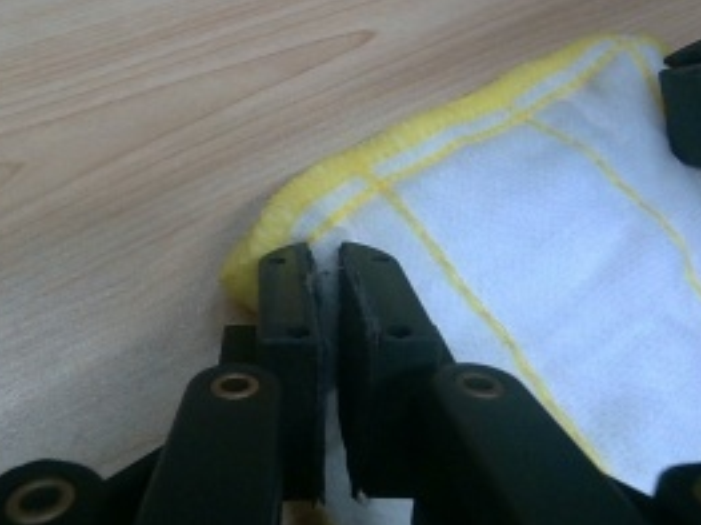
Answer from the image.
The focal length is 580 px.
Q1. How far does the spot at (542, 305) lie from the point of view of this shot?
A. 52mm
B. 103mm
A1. B. 103mm

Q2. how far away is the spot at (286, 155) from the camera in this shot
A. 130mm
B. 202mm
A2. A. 130mm

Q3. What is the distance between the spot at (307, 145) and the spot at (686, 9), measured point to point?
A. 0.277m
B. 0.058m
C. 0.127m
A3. C. 0.127m

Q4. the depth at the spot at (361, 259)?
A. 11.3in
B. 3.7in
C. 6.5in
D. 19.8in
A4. B. 3.7in

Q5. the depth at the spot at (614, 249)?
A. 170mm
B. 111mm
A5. B. 111mm

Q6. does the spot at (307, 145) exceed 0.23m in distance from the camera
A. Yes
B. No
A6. B. No

